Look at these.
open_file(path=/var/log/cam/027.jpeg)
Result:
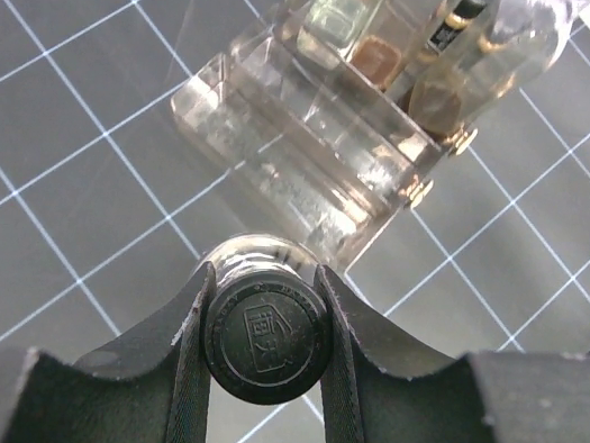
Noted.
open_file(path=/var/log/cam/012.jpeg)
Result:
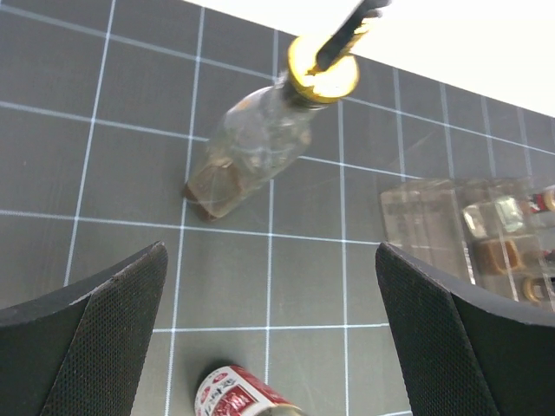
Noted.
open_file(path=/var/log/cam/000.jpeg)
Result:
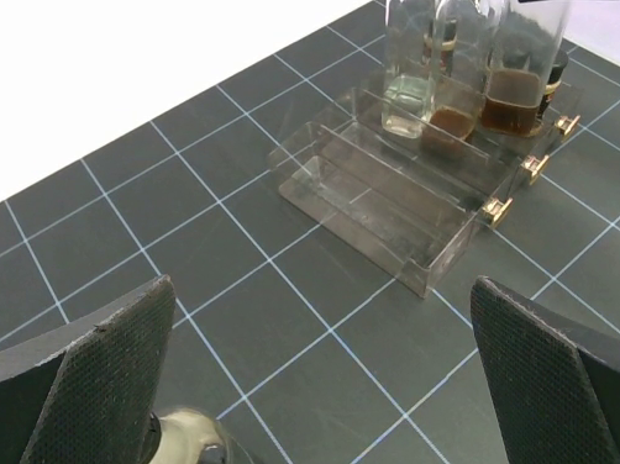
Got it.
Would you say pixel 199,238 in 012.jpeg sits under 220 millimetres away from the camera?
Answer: No
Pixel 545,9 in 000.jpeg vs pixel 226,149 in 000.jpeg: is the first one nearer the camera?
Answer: Yes
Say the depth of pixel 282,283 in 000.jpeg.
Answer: 522 millimetres
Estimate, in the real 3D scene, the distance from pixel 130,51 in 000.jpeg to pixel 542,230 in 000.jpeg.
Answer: 546 millimetres
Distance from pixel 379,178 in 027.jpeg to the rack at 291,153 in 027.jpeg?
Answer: 99 millimetres
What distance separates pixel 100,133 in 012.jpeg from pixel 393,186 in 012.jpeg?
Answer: 392 millimetres
